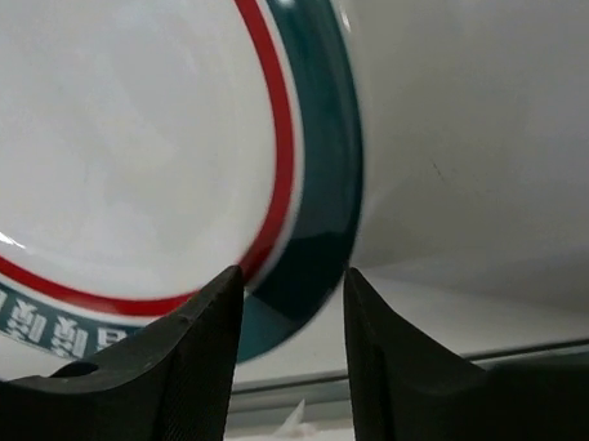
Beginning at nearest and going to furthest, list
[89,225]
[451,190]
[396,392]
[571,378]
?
[571,378]
[396,392]
[451,190]
[89,225]

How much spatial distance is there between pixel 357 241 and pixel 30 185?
0.106 meters

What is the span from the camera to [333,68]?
11.0cm

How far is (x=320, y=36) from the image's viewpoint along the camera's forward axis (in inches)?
4.18

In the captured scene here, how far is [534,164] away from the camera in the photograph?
4.52 inches

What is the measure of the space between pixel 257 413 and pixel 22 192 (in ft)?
0.419

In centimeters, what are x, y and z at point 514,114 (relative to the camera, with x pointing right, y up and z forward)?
(4.8, 2.3, 10.9)

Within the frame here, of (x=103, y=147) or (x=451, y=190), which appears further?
(x=103, y=147)

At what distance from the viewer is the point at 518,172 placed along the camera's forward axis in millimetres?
117

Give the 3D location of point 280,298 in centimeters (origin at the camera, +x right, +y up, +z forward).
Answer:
(-0.4, -2.3, 15.3)

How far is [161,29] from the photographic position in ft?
0.382

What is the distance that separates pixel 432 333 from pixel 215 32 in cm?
10.9

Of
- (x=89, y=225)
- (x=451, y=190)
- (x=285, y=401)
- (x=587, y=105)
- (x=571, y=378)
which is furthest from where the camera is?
(x=285, y=401)

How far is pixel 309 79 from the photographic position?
11.2 cm

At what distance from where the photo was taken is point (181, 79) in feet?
0.405

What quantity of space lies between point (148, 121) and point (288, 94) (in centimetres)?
4.2

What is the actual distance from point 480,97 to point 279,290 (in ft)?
0.258

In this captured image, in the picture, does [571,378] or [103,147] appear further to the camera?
[103,147]

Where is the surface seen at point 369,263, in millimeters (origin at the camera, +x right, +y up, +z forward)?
(22, -13, 149)

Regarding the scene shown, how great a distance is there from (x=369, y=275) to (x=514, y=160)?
0.055m

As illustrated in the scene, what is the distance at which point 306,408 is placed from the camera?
20.7cm

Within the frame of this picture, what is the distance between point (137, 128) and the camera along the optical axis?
138 millimetres

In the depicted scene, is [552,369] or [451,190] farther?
[451,190]
